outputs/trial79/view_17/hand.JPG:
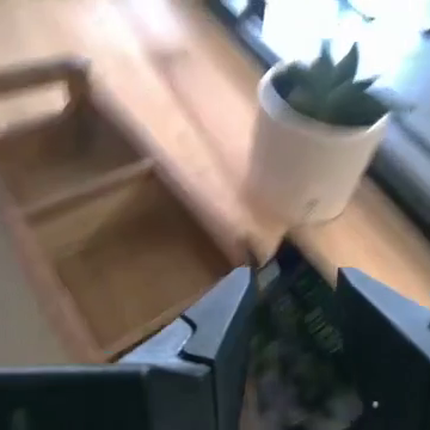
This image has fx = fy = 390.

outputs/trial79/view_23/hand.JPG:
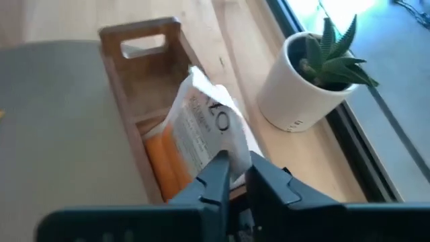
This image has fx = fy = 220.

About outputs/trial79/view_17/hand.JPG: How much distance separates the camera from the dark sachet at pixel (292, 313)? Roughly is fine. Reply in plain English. The dark sachet at pixel (292, 313) sits 0.20 m from the camera.
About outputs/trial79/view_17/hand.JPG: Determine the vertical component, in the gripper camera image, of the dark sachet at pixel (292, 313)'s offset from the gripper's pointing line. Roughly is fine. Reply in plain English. The tool-frame vertical offset from the gripper line to the dark sachet at pixel (292, 313) comes out to 0.06 m down.
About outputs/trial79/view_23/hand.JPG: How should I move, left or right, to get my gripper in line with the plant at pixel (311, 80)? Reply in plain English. The plant at pixel (311, 80) is positioned to the gripper's right.
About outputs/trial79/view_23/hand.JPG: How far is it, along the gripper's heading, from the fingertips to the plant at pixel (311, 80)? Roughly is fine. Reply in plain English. Looking down the gripper's axis, the fingertips are behind the plant at pixel (311, 80) by 0.09 m.
